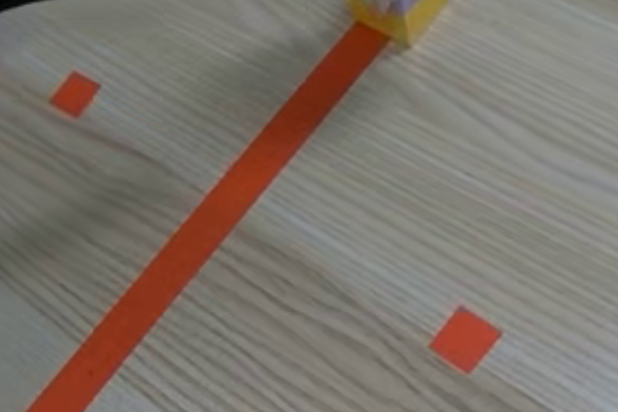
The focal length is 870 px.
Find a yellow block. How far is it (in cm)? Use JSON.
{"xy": [404, 27], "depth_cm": 36.8}
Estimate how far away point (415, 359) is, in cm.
31.8
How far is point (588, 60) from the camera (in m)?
0.358
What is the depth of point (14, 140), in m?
0.394
